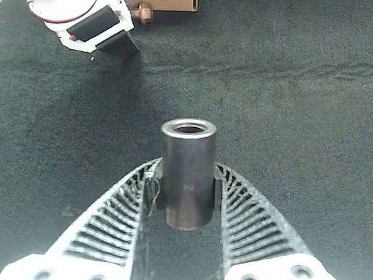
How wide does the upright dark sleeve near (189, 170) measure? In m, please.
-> 0.019 meters
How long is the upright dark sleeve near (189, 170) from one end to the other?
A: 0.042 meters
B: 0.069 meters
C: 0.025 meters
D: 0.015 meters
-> A: 0.042 meters
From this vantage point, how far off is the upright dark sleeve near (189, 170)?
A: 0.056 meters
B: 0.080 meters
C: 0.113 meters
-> C: 0.113 meters
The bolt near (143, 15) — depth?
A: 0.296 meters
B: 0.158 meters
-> A: 0.296 meters
